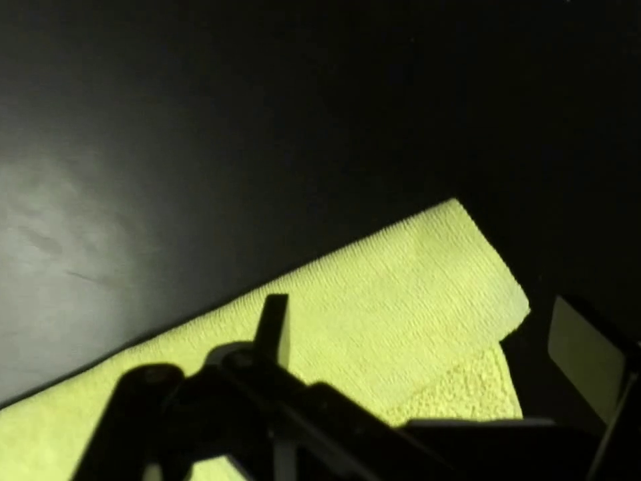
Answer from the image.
The range from the camera to pixel (x=407, y=282) is 9.1 inches.
The cloth near (x=382, y=287) has a depth from the camera of 9.2 inches.
Straight-line distance, pixel (x=201, y=240) to the cloth near (x=382, y=287): 3.6 inches.
Pixel (x=263, y=413) has a depth from the camera of 3.8 inches.
The vector from pixel (x=407, y=282) to pixel (x=185, y=304) has a length of 4.4 inches.
